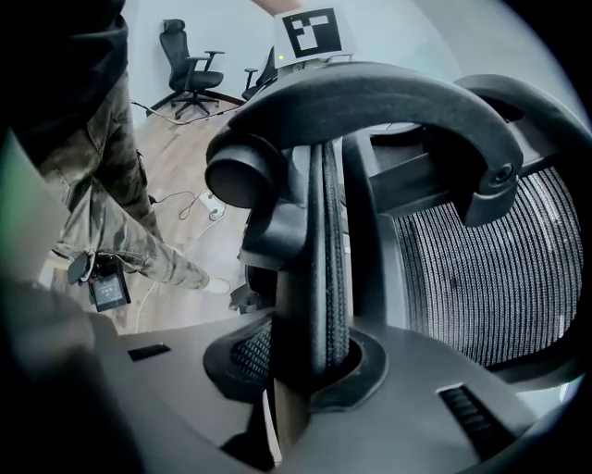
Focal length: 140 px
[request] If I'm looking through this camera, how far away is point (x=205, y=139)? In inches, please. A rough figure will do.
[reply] 47 inches
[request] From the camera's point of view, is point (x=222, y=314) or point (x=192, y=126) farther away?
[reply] Point (x=192, y=126)
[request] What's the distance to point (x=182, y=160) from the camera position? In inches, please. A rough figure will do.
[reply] 40 inches
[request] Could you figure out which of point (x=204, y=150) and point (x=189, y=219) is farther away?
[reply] Point (x=204, y=150)
